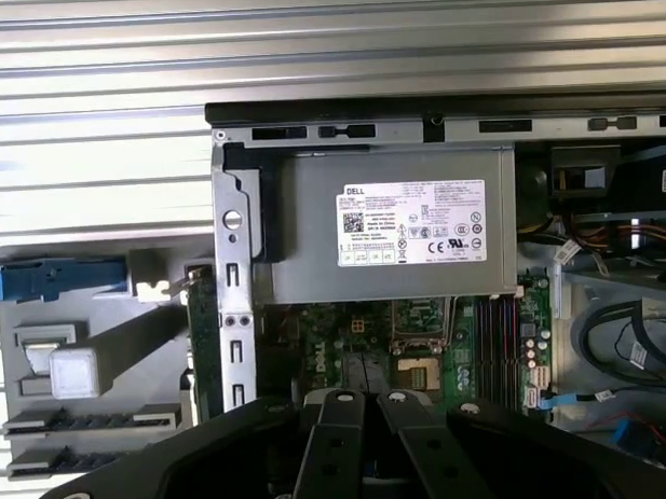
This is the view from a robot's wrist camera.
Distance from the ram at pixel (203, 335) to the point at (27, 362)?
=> Best guess: 186 millimeters.
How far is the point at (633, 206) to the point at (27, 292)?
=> ~359 millimeters
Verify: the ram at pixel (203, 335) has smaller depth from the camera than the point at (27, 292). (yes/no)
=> No.
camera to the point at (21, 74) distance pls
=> 369 millimeters.
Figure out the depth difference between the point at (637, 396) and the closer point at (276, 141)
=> 177 millimeters behind.
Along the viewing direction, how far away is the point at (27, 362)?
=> That's 369 millimeters.
